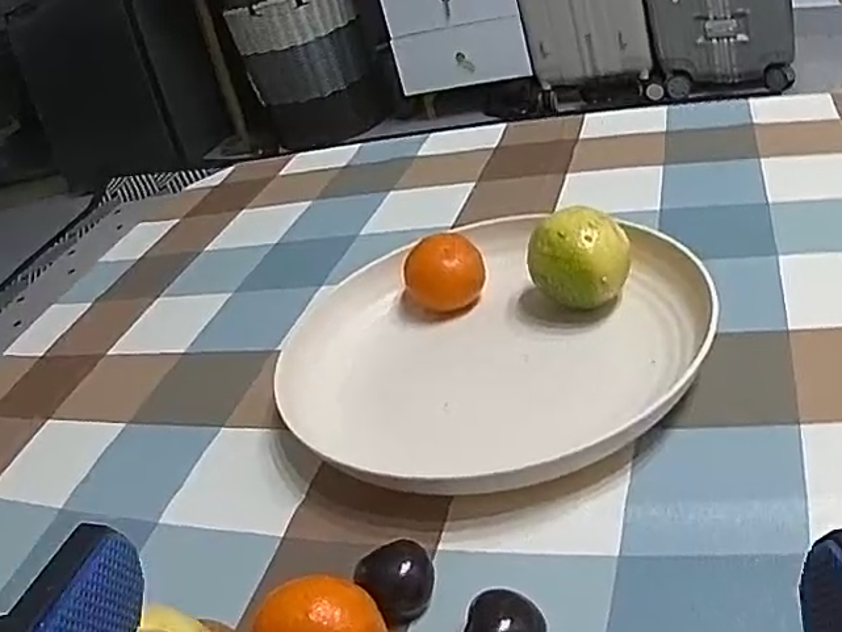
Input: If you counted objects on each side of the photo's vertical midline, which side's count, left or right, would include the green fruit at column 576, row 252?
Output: right
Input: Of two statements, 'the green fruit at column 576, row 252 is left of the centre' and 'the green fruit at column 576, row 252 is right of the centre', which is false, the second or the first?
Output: the first
